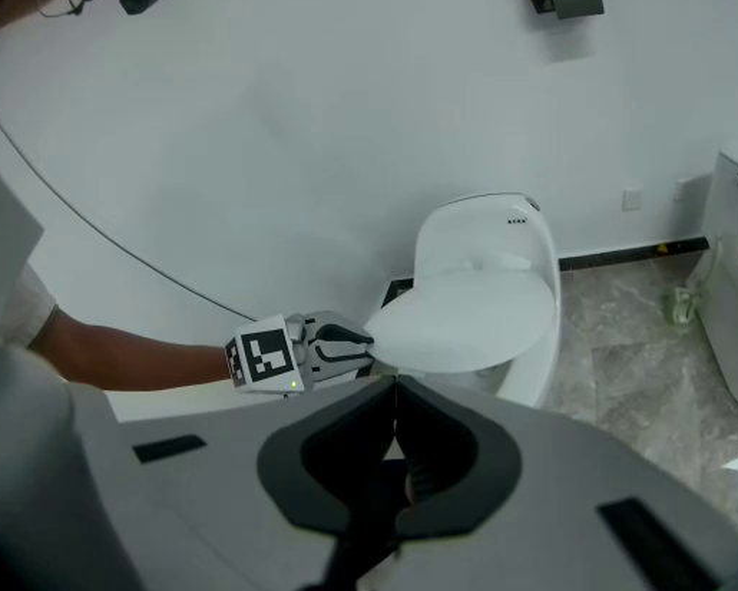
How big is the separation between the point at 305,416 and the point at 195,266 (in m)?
0.761

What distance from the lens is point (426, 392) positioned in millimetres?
88

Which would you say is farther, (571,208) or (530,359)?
(571,208)

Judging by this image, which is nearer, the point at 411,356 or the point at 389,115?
the point at 411,356

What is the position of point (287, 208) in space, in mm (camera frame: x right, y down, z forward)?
(-346, -352, 841)

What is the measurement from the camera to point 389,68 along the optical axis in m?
0.445

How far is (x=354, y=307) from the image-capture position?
112.1cm

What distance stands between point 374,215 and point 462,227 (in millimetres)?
518

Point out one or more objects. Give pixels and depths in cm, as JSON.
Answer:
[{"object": "white toilet", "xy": [485, 225], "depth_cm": 49.8}]

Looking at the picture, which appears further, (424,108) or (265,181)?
(265,181)

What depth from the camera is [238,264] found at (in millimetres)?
710

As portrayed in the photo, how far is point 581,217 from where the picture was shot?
562mm

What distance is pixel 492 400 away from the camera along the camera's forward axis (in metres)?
0.077

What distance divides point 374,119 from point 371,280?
0.811 metres

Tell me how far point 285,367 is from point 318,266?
769 mm

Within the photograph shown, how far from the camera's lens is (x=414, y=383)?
98 mm

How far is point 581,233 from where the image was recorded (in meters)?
0.609

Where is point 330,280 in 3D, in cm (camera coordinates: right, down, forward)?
(-18.1, -6.8, 101.0)
